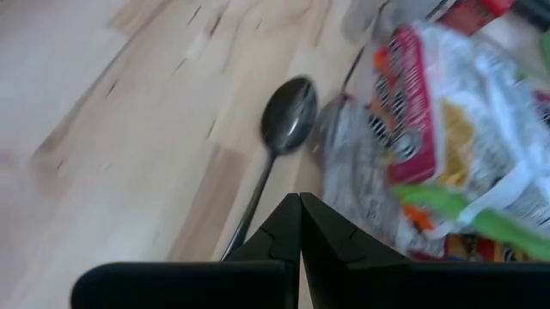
Project the fingertip-to-packets near x=447, y=129 vector onto the approach axis: how long is it? No need to be exact.
Answer:
Looks like 1 centimeter.
In gripper-forward terms, how far away is the spoon near x=288, y=116 from the tips? No need to be exact.
Answer:
About 13 centimeters.
Measure the sideways offset of the packets near x=447, y=129 from the jaws. No need to be exact.
Answer:
Just about 6 centimeters right.
According to the camera on the gripper, do we move up or down to point at the packets near x=447, y=129?
Answer:
It's up.
With a tolerance of 2 centimeters, is the gripper pointed at the spoon near x=288, y=116?
Answer:
Yes
